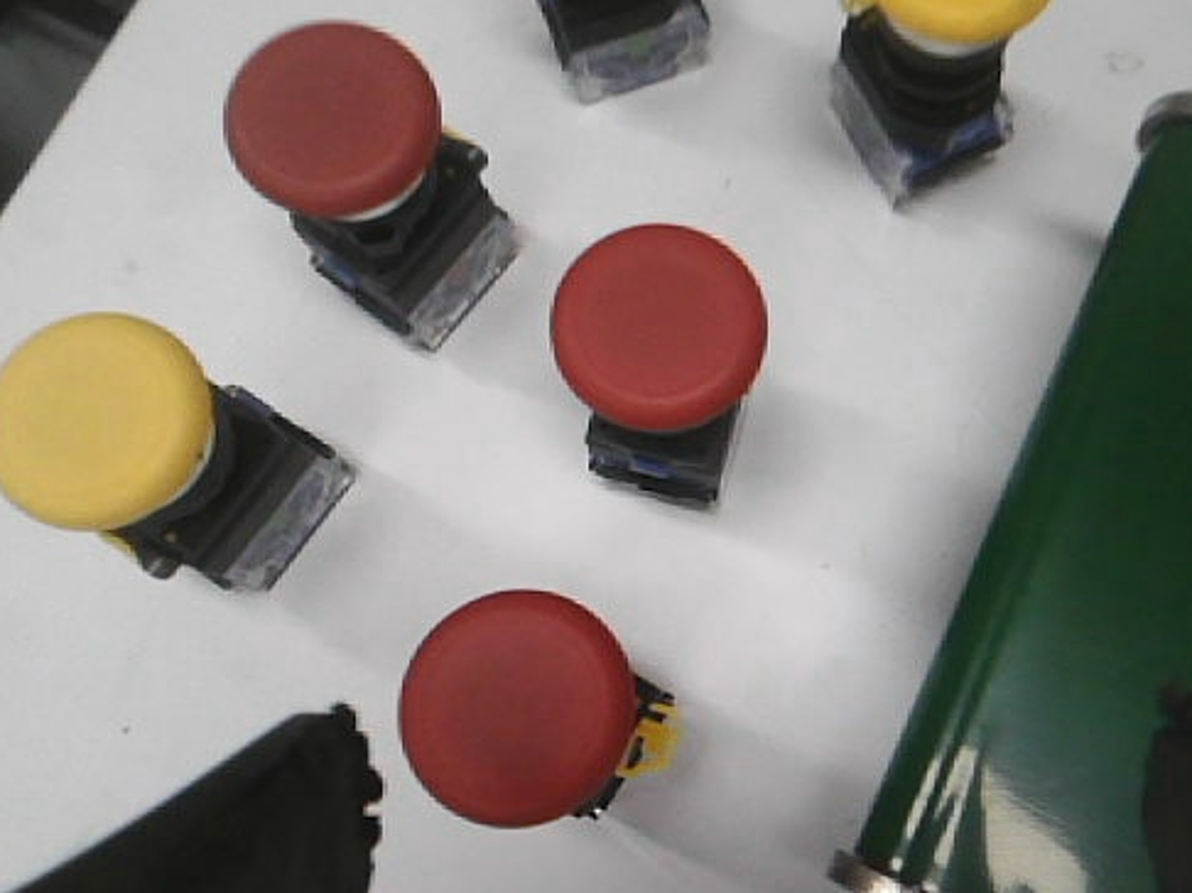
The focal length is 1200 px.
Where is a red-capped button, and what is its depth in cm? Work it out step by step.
Position in the image: (660, 310)
Opposite edges: (553, 328), (766, 328)
Span in the image = 766 - 553 = 213 px
Real span ≈ 3.7 cm
Distance from the camera = focal length · real span / span in the image = 1200 · 3.7 / 213 = 20.8 cm
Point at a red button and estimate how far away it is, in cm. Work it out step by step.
Position in the image: (518, 690)
Opposite edges: (401, 709), (636, 709)
Span in the image = 636 - 401 = 235 px
Real span ≈ 3.8 cm
Distance from the camera = focal length · real span / span in the image = 1200 · 3.8 / 235 = 19.4 cm
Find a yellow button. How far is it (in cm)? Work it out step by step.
Position in the image: (99, 415)
Opposite edges: (96, 315), (96, 528)
Span in the image = 528 - 315 = 213 px
Real span ≈ 3.7 cm
Distance from the camera = focal length · real span / span in the image = 1200 · 3.7 / 213 = 20.8 cm
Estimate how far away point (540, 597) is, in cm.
20.2
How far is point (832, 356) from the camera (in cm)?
28.7
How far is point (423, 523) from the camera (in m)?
0.278
